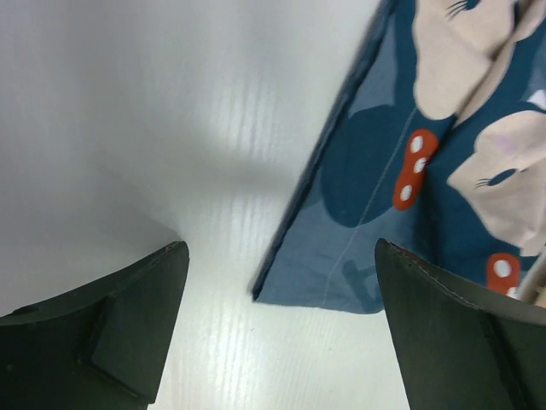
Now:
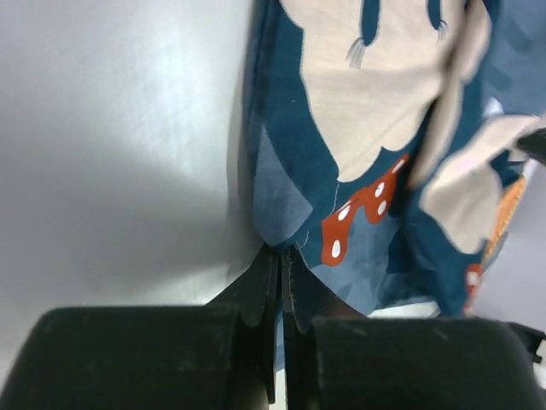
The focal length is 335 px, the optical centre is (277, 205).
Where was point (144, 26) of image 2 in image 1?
[328, 23]
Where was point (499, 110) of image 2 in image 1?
out of view
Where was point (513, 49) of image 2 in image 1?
out of view
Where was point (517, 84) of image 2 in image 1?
out of view
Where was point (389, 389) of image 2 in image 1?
on the gripper
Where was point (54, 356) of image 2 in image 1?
on the gripper
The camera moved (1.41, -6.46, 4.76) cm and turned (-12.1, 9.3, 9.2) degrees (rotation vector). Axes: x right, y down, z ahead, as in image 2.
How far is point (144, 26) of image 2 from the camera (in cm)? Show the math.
Same point in image 1: (328, 23)
Lens distortion: small
Without the rotation = (328, 23) rotated by (12.1, -9.3, -9.2) degrees = (236, -83)
Disparity in y = -83 - 26 = -109 px
Pixels from centre = -83 - 205 = -288 px
Depth = (focal length · move down - pixels from centre · move ahead) / disparity = (335 · (-6.46) - (-288) · 4.76) / (-109) = (-2164.1 - (-1370.88)) / (-109) = -793.22 / (-109) = 7.3 cm
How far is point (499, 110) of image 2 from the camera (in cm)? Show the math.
Same point in image 1: out of view, so can't triangulate
Estimated depth ≈ 24.0 cm
